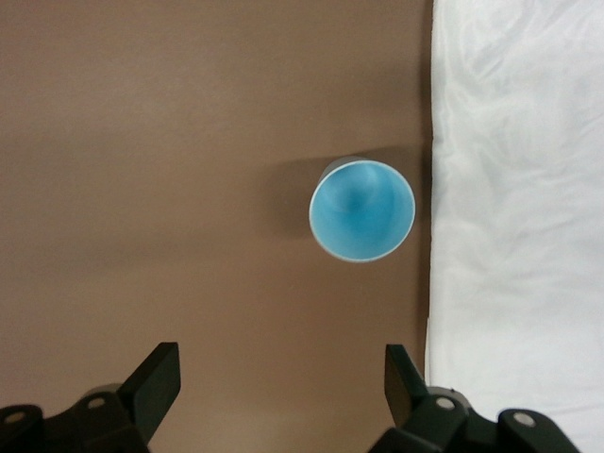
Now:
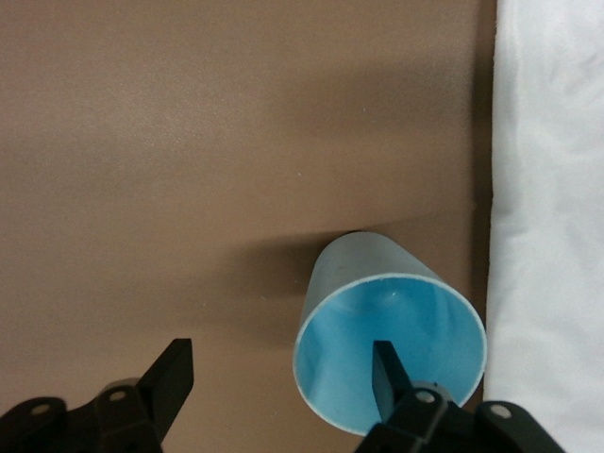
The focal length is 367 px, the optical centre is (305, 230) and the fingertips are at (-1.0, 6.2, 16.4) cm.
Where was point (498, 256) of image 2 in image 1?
[436, 171]
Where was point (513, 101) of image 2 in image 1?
[443, 71]
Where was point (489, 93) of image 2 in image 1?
[429, 67]
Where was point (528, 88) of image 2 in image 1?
[451, 63]
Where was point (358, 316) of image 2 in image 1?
[348, 214]
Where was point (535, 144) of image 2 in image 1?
[456, 99]
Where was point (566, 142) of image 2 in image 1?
[476, 98]
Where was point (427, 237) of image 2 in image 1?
[392, 160]
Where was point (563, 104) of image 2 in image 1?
[473, 74]
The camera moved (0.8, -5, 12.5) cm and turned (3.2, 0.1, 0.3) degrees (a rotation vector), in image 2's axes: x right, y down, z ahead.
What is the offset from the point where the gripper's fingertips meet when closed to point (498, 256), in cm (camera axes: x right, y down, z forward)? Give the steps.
In image 1: (436, 171)
Lens distortion: small
With the camera's turn undone = (436, 171) rotated by (-3.2, -0.1, -0.3) degrees = (434, 191)
Disparity in y = 191 − 256 = -65 px
Pixels from centre = 191 − 230 = -39 px
Depth = (focal length × move down − pixels from centre × move ahead) ÷ disparity = (367 × (-5) − (-39) × 12.5) ÷ (-65) = (-1835 − (-487.5)) ÷ (-65) = -1347.5 ÷ (-65) = 20.7 cm
Right of the camera ≈ 11.0 cm
Down from the camera ≈ 1.5 cm
From the fingertips = (right, down, depth) − fingertips = (11.0, 1.5, 20.7) − (-1.0, 6.2, 16.4) = (12.0, -4.7, 4.3) cm
Between the fingers? no
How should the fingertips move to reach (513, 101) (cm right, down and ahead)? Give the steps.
In image 1: (443, 71)
Lens distortion: small
With the camera's turn undone = (443, 71) rotated by (-3.2, -0.1, -0.3) degrees = (438, 94)
Disparity in x = 438 − 513 = -75 px
Pixels from centre = 438 − 305 = 133 px
Depth = (focal length × move right − pixels from centre × move ahead) ÷ disparity = (367 × 0.8 − 133 × 12.5) ÷ (-75) = (293.6 − 1662.5) ÷ (-75) = -1368.9 ÷ (-75) = 18.3 cm
Right of the camera = (x − centre x) × depth ÷ focal length = (513 − 305) × 18.3 ÷ 367 = 10.4 cm
Down from the camera = (y − centre y) × depth ÷ focal length = (101 − 230) × 18.3 ÷ 367 = -6.4 cm
From the fingertips = (right, down, depth) − fingertips = (10.4, -6.4, 18.3) − (-1.0, 6.2, 16.4) = (11.4, -12.6, 1.9) cm
Between the fingers? no
